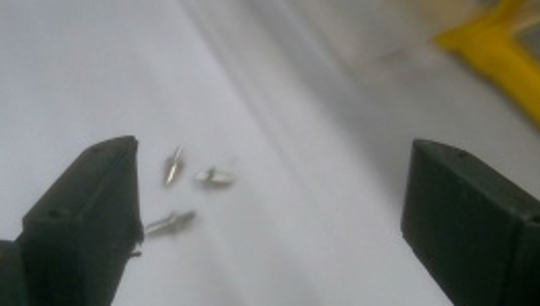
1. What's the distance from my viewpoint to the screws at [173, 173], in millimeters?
It's roughly 200 mm from the lens.
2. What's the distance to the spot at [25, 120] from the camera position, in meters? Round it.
Maybe 0.20 m.
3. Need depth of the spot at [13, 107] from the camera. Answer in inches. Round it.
8 in or so.
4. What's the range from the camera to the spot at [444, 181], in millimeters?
Around 86 mm.
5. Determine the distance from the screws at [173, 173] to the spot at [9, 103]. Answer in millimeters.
Straight line: 91 mm.
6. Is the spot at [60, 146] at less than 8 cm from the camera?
No
